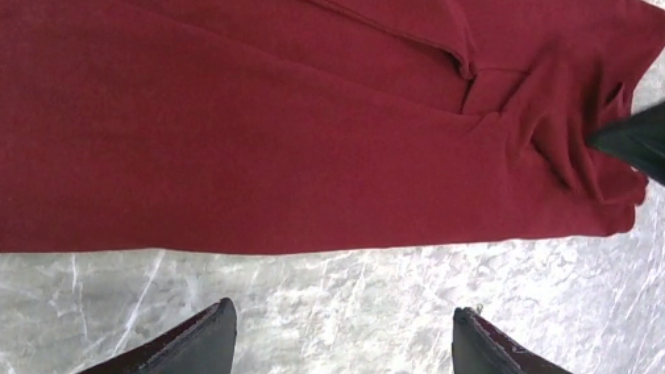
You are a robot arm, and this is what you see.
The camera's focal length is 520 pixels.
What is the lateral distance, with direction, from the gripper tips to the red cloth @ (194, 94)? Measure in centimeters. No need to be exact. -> 8 centimeters left
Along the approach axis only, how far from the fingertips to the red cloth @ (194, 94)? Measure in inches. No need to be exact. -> around 6 inches
